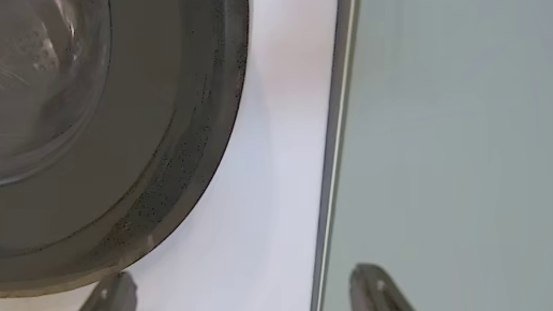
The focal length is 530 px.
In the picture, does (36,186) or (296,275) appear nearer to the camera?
(36,186)

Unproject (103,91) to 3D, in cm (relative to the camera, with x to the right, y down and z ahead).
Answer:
(-12.3, -4.5, 37.3)

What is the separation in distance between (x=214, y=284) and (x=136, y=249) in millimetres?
111

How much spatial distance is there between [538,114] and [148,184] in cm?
30.0

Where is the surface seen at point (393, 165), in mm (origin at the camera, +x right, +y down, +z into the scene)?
(93, 9, 433)

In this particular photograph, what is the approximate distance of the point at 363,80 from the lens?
0.397 m

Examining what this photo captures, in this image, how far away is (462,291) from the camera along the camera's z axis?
506 millimetres

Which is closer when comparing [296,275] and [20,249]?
[20,249]

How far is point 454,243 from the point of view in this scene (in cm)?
47.7

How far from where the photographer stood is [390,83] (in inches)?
15.69

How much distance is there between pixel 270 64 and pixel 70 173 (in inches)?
6.90

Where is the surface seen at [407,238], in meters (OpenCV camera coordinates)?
(0.116, 0.075, 0.472)

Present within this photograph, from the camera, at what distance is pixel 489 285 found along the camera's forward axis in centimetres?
50.5

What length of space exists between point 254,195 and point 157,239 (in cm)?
9.0

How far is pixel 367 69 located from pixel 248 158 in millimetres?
113

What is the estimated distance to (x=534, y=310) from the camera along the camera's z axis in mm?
524

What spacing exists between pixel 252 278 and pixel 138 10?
0.263 m

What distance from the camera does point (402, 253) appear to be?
18.88 inches

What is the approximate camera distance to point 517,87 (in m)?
0.404

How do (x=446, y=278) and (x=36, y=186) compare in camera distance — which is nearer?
(x=36, y=186)

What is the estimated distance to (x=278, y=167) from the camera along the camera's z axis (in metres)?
0.430
